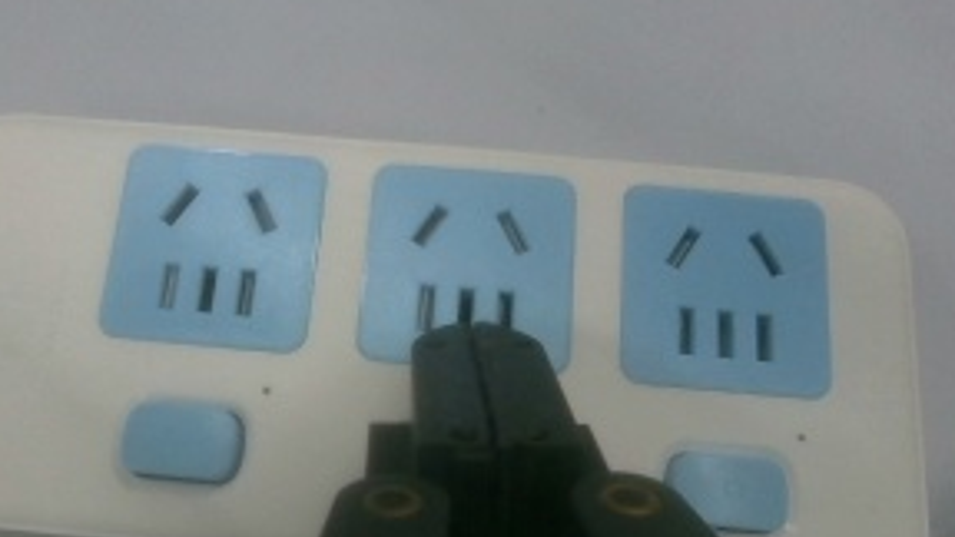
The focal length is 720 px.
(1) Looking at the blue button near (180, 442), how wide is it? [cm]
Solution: 1.1 centimetres
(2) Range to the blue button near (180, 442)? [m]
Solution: 0.106 metres
